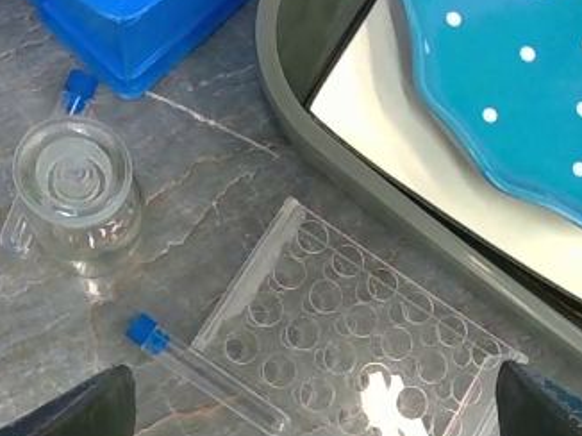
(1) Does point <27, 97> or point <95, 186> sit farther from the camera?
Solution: Point <27, 97>
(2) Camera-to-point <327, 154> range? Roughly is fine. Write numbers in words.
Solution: Two hundred eighty-five millimetres
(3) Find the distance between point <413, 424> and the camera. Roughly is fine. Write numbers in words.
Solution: Three hundred twenty-five millimetres
